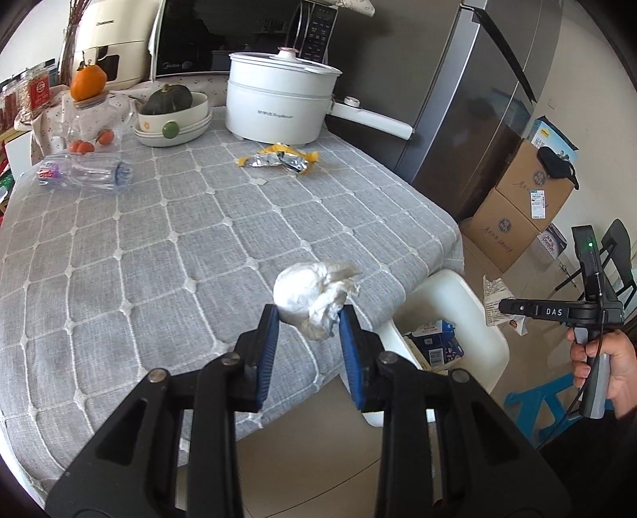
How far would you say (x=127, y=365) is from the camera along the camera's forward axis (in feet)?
0.46

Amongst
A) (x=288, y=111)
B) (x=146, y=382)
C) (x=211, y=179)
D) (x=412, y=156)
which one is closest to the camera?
(x=146, y=382)

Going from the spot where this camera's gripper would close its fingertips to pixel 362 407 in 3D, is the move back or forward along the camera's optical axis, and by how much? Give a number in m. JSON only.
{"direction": "back", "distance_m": 0.068}

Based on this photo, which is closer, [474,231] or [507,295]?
[507,295]

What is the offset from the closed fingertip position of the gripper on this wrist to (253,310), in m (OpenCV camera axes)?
(-0.050, 0.020, 0.086)

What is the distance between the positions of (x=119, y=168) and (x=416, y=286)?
0.44 m

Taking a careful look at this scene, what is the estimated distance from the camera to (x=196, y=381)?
0.07 metres

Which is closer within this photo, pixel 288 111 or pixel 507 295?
pixel 507 295

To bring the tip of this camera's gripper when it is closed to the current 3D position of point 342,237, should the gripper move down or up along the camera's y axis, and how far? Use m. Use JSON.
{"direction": "up", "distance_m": 0.053}

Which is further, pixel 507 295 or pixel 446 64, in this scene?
pixel 446 64

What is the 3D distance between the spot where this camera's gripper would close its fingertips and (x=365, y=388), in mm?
68

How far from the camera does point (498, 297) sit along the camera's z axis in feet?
0.81

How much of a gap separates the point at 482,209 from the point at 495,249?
0.21 meters

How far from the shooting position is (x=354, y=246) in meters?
0.31

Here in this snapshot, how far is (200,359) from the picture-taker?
0.17 meters

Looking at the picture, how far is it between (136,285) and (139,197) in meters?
0.15

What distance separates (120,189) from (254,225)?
0.734 ft

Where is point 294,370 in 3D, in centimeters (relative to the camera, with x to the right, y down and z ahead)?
(-1.2, 10.4, 19.6)

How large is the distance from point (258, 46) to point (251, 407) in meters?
0.69

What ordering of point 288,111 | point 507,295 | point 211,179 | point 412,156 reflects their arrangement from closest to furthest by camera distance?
point 507,295 → point 211,179 → point 288,111 → point 412,156

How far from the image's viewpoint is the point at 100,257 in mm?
199

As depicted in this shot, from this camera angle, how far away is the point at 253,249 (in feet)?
0.88

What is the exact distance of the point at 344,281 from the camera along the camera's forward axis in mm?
129

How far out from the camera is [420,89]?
49.0 cm

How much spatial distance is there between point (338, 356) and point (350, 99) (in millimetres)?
496

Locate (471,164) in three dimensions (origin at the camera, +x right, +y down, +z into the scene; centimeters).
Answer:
(59.8, -31.8, 71.2)

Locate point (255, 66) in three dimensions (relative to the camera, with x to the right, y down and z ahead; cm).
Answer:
(-9.2, -31.9, 32.8)
